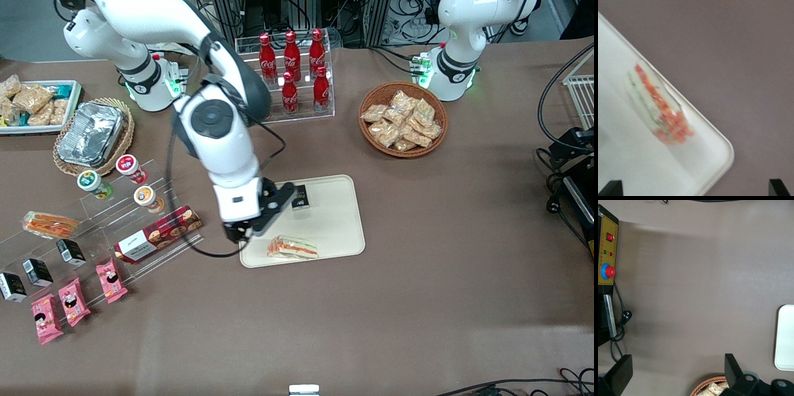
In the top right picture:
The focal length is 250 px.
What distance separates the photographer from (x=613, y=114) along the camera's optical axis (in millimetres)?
424

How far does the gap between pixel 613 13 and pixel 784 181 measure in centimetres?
42.0

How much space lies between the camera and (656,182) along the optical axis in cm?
42.3

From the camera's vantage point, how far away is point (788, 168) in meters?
0.435

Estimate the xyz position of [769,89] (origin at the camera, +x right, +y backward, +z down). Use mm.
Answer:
(132, -438, -15)

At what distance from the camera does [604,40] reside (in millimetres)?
427

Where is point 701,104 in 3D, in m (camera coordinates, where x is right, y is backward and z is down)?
(0.011, -0.432, 0.011)

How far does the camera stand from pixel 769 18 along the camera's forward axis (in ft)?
1.447

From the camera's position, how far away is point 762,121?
435 millimetres

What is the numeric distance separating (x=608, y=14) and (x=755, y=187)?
1.290 feet

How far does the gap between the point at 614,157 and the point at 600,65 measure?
0.156 meters

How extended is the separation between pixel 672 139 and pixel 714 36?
7.63 inches

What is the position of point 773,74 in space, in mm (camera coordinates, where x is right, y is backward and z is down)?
(141, -438, -42)

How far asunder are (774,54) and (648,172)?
30.1 cm

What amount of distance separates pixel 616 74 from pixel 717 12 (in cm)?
20.5

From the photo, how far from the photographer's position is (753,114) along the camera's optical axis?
43.5 cm

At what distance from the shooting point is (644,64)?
1.388 feet

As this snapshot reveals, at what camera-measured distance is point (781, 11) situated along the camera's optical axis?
17.41 inches
